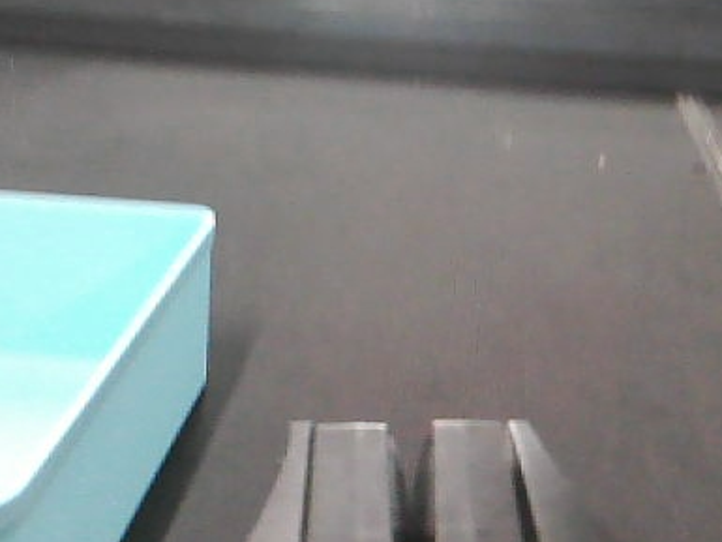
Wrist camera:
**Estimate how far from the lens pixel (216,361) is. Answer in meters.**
0.557

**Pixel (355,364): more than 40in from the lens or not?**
No.

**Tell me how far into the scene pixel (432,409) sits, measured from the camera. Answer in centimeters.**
51.6

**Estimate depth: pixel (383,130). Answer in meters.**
0.890

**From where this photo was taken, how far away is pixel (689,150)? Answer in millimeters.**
860

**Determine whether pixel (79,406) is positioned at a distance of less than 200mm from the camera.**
No.

